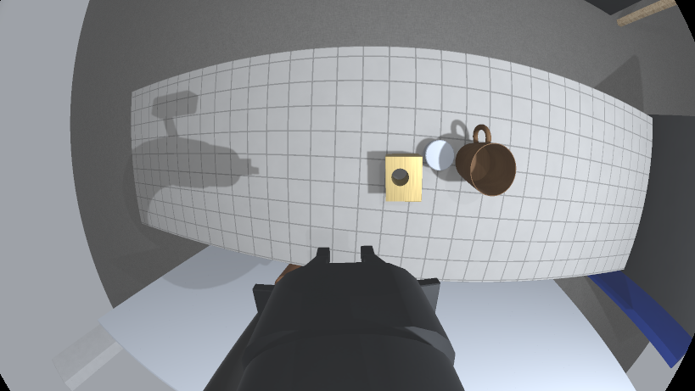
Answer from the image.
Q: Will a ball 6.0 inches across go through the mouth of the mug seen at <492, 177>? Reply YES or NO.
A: NO
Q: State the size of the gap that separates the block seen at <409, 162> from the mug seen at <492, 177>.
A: approx. 2.9 inches
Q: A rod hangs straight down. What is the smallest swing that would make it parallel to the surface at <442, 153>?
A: approx. 90°
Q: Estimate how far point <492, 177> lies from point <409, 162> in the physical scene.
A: approx. 6.8 inches
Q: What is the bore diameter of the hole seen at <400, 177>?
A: approx. 1.2 inches
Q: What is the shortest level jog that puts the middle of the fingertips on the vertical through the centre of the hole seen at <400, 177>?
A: approx. 1.9 inches
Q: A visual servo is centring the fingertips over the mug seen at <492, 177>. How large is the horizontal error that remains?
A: approx. 7.9 inches
